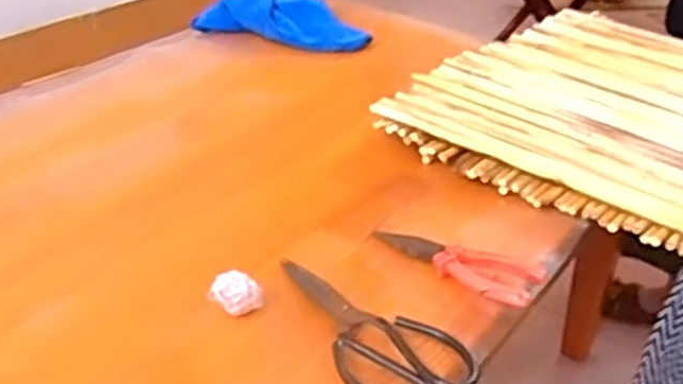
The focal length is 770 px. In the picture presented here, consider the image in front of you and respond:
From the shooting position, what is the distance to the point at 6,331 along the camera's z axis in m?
0.573

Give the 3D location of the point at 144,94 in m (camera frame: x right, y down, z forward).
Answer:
(-0.220, -0.108, 0.867)

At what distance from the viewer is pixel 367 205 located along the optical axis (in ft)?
2.414

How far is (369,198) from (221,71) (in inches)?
11.79

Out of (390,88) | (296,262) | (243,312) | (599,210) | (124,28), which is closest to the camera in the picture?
(243,312)

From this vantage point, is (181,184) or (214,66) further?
(214,66)

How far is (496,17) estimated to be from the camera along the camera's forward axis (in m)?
2.338

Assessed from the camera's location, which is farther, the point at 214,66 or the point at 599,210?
the point at 214,66

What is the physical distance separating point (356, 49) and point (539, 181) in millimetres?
385

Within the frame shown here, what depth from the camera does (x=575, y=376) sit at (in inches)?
46.07

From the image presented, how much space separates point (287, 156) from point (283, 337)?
25.5 cm

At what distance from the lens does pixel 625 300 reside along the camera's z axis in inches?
47.57

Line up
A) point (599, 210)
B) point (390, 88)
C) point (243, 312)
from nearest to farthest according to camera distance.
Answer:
point (243, 312) < point (599, 210) < point (390, 88)

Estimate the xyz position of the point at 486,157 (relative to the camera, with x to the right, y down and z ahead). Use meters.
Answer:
(0.144, -0.034, 0.775)

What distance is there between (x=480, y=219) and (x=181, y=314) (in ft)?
0.955

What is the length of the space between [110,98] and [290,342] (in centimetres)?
41.5

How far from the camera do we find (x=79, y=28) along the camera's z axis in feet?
6.104

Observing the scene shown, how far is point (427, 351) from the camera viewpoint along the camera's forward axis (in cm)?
57.4

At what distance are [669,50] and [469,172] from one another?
44.8 cm

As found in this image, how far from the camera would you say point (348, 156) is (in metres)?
0.801

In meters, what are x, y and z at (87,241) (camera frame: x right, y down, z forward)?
(-0.223, 0.044, 0.674)

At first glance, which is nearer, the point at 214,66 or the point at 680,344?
the point at 680,344

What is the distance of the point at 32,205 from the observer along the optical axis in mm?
717
